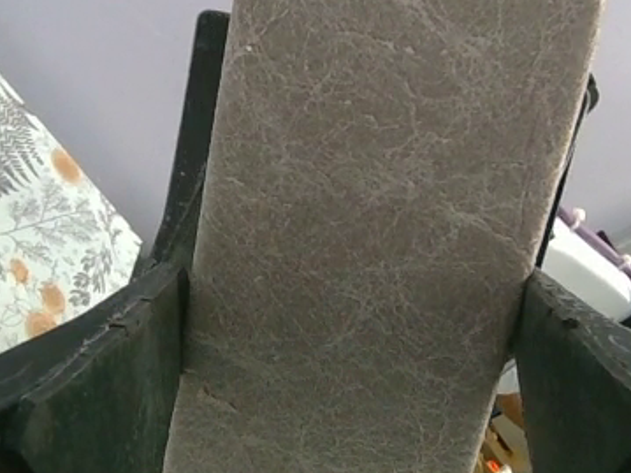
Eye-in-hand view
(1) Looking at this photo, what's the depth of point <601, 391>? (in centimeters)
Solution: 9.2 cm
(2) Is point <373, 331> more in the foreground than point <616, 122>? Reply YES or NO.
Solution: YES
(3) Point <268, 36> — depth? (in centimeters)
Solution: 12.4 cm
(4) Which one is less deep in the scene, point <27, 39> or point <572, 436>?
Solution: Point <572, 436>
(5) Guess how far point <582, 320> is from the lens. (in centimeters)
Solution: 10.8 cm
